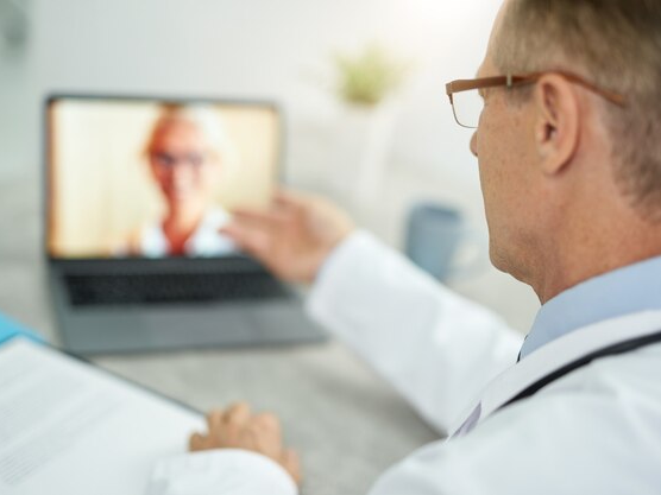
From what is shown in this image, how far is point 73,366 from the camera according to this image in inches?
33.2

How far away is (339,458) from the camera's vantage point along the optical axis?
86 centimetres

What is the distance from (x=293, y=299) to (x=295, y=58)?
2.79 feet

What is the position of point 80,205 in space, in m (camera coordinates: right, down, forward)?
(-0.36, -0.06, 1.14)

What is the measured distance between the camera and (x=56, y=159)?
1.12 meters

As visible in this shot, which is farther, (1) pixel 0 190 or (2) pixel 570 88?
(1) pixel 0 190

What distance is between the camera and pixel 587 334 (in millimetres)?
541

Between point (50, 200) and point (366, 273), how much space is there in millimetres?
456

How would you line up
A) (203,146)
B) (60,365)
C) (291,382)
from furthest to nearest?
(203,146) → (291,382) → (60,365)

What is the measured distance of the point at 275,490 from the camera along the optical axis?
28.6 inches

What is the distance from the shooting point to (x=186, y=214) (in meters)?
1.19

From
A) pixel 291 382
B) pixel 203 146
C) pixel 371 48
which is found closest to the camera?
pixel 291 382

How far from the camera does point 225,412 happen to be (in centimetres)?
80

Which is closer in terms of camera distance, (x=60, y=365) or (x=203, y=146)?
(x=60, y=365)

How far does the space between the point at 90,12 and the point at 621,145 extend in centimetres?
130

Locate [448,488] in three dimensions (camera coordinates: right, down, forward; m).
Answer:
(0.07, 0.15, 0.49)

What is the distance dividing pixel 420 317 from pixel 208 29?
0.96 meters

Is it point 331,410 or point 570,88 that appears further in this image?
point 331,410

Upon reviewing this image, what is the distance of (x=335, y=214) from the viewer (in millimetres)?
1159

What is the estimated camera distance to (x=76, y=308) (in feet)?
3.44

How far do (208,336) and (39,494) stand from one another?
39 centimetres

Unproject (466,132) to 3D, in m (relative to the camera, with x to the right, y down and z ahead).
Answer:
(0.14, -0.12, 0.84)

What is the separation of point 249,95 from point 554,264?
4.43 feet
